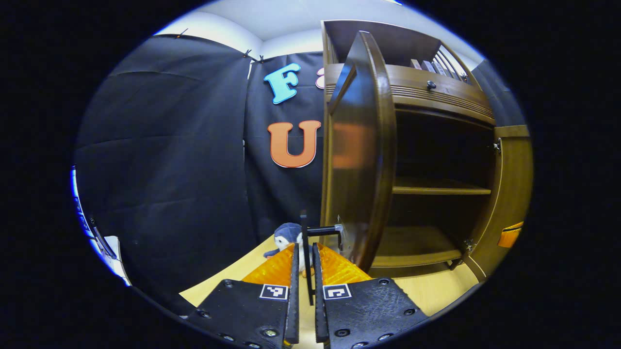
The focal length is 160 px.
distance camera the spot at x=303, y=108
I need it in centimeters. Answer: 80.4 centimeters.
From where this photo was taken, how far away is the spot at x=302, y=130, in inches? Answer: 32.7 inches.
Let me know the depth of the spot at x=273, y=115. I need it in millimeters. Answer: 850 millimeters.
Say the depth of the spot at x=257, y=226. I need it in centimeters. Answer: 101.6 centimeters.
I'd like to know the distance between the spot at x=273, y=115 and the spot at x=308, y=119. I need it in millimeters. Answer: 219 millimeters.
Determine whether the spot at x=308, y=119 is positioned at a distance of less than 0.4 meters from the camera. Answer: No.
